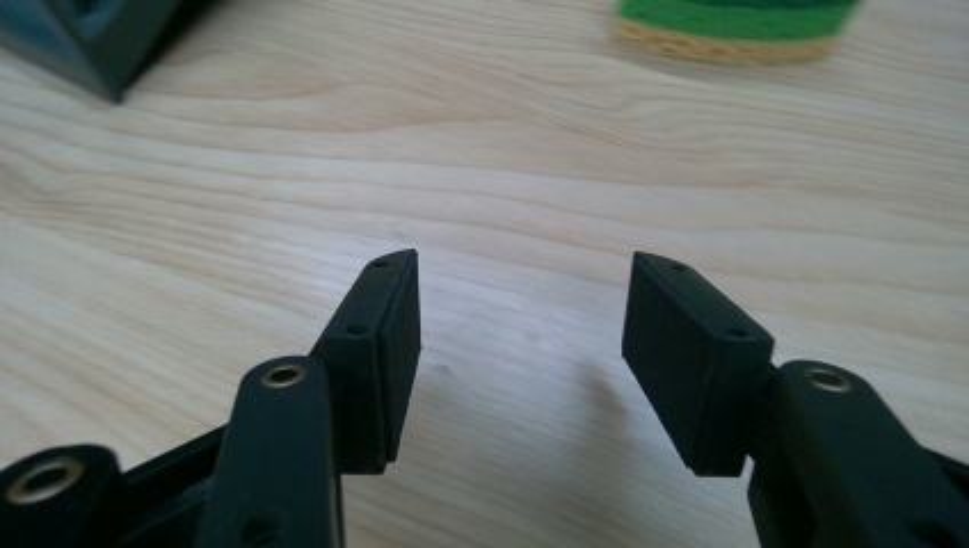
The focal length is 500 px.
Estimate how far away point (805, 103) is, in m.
0.167
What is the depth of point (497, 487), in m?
0.105
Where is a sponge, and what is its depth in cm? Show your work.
Position in the image: (714, 30)
Opposite edges: (618, 31), (837, 31)
Span in pixels = 837 - 618 = 219 px
Physical span: about 7.2 cm
Distance from the camera = focal length * physical span / span in pixels = 500 * 7.2 / 219 = 16.4 cm
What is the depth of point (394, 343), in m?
0.076
